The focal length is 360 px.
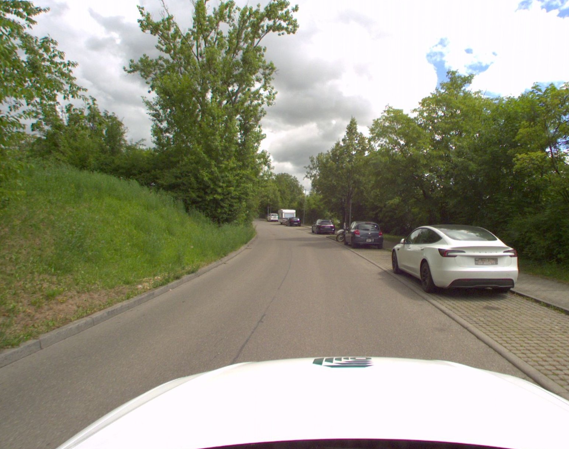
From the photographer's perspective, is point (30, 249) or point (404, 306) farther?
point (30, 249)

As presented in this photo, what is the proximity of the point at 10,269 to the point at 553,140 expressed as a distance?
48.9 feet

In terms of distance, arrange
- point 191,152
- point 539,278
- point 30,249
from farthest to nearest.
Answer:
point 191,152
point 539,278
point 30,249

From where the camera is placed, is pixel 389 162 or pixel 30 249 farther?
pixel 389 162

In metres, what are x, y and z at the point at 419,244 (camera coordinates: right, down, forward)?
(3.23, 0.47, 8.11)

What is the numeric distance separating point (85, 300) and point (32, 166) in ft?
8.11

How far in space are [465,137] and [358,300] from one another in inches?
476

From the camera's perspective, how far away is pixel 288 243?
23498 mm

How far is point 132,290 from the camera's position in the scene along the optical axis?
305 inches

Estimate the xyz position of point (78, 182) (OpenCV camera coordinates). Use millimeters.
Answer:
(-6439, -1320, 12591)

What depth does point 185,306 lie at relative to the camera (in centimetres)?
699

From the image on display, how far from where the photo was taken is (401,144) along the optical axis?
22.5 meters

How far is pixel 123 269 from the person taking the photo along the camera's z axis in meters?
8.93

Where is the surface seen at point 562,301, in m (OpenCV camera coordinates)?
(5.04, 1.39, 5.82)

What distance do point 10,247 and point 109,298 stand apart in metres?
2.17

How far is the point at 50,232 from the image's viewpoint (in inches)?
356

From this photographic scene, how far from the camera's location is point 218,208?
866 inches

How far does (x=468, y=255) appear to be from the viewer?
6.56m

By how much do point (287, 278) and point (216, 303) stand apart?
10.6 ft

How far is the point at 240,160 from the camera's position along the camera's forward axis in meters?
24.2

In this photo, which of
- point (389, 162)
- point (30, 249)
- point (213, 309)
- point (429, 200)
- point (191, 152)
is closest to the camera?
point (213, 309)

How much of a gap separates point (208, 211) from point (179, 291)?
1362cm

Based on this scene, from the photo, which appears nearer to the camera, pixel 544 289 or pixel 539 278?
pixel 544 289
